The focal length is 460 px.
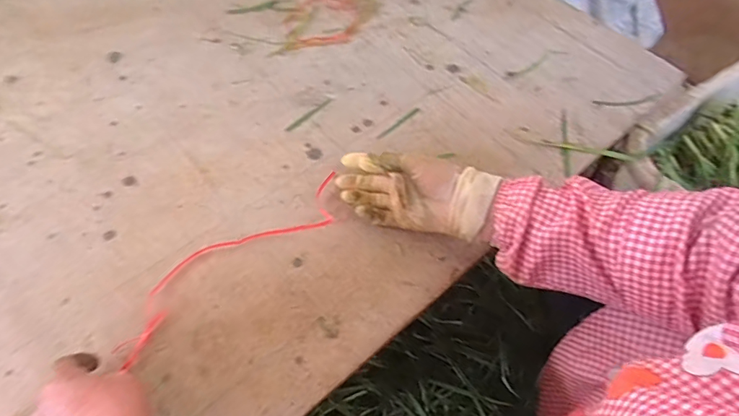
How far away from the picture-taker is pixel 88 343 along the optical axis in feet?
1.366

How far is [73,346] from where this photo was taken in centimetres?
41.5

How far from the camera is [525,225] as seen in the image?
0.390 m

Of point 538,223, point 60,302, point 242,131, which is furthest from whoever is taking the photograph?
point 242,131

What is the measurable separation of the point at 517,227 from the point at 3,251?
0.501m

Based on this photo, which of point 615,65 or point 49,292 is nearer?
point 49,292

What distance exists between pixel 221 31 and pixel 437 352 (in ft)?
1.833

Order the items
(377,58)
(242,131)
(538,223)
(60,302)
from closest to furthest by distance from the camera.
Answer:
(538,223) < (60,302) < (242,131) < (377,58)

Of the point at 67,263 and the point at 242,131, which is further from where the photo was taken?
the point at 242,131

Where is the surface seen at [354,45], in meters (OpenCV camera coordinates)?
(-0.021, -0.231, 0.651)

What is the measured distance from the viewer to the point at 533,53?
643 millimetres

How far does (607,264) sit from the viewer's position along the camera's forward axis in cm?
36.7

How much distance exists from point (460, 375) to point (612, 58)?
19.69 inches

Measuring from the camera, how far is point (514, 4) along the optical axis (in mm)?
704

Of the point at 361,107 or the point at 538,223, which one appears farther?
the point at 361,107

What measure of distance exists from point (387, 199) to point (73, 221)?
333mm

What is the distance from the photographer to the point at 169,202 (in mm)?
500

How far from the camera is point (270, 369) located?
41.4 cm

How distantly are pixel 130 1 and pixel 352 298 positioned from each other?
1.879 feet

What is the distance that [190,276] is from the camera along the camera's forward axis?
1.485 ft

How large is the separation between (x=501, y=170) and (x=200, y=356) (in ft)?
1.268

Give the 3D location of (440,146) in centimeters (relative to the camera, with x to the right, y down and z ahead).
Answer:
(8.8, -7.5, 56.5)

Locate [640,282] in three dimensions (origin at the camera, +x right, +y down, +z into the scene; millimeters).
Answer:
(207, 56, 348)
